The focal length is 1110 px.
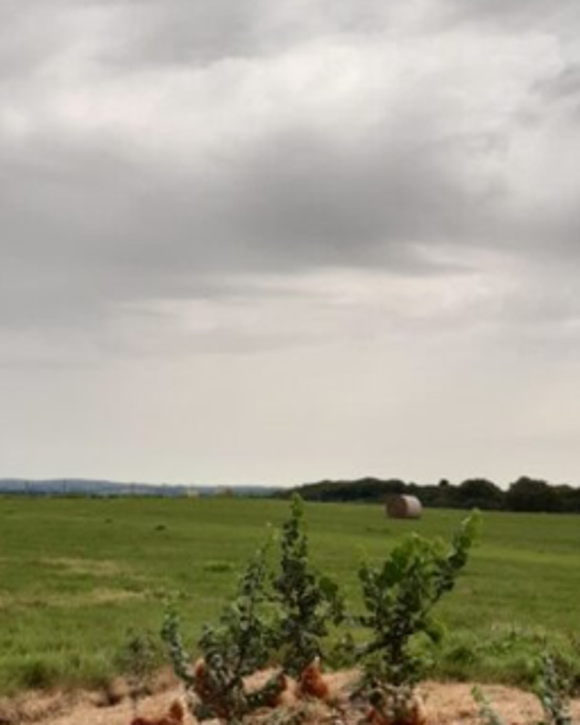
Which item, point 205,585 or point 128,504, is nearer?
point 205,585

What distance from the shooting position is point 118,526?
39639 mm

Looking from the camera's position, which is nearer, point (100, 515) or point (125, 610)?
point (125, 610)

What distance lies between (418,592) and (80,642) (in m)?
7.04

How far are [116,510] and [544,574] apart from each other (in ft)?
95.0

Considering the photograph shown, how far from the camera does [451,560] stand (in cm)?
789

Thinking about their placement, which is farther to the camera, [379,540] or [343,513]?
[343,513]

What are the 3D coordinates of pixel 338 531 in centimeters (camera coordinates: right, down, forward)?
(176, 616, 3968)

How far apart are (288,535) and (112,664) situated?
321 cm

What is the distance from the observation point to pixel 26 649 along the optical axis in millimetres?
13104

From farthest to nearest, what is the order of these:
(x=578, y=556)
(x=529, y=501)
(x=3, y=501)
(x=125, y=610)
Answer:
1. (x=529, y=501)
2. (x=3, y=501)
3. (x=578, y=556)
4. (x=125, y=610)

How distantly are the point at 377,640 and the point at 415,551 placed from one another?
2.23 ft

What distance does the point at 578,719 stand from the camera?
31.4 ft

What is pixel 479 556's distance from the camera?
32402 millimetres

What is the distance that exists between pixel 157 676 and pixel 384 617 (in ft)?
14.9

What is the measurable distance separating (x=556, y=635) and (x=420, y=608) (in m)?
8.03

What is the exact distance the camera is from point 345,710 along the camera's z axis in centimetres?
829

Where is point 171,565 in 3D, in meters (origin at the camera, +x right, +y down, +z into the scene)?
(-2.77, 4.77, 25.59)

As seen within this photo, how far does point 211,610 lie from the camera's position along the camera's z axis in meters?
17.2

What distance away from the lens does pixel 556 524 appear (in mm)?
51417

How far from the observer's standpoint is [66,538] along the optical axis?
3315cm

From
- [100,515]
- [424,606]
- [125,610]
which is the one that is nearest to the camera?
[424,606]

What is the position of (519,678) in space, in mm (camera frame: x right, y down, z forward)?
(2503, 3453, 11779)
